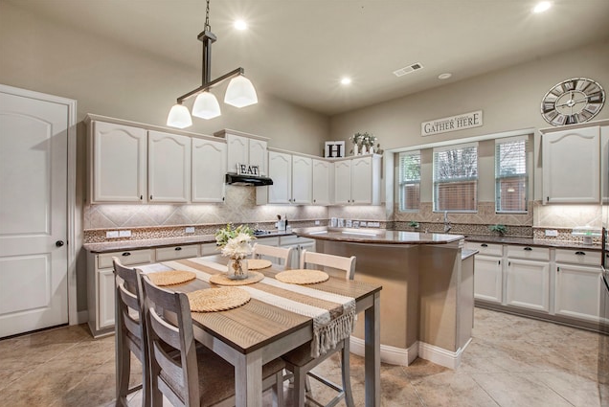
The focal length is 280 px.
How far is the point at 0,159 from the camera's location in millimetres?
2766

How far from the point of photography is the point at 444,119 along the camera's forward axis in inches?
179

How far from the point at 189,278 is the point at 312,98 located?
169 inches

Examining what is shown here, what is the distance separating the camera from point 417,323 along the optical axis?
256 cm

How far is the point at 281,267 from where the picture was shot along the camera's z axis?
2277mm

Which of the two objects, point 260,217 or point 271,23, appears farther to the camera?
point 260,217

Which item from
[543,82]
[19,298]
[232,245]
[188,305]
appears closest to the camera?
[188,305]

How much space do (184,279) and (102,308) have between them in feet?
5.63

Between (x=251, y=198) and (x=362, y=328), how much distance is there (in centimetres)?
293

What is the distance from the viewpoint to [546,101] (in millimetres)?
3667

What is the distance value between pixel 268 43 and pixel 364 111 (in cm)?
273

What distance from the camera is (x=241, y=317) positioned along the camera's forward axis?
1.26 meters

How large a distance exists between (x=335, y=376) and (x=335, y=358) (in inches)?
10.7

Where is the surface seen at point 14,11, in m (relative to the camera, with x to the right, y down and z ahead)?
(-2.96, -1.97, 2.87)

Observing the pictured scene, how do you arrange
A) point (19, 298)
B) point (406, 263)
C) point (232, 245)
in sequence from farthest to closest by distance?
point (19, 298) > point (406, 263) > point (232, 245)

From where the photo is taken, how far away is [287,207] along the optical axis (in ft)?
17.9

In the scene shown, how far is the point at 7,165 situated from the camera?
2801 mm

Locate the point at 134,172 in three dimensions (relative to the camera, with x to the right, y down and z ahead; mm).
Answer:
(-1968, -354, 3252)

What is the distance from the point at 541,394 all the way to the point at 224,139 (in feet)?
13.9

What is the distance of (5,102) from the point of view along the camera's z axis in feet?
9.16

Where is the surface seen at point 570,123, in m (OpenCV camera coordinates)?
(3.28, -0.99, 3.49)

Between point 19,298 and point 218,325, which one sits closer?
point 218,325

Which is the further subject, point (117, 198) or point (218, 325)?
point (117, 198)
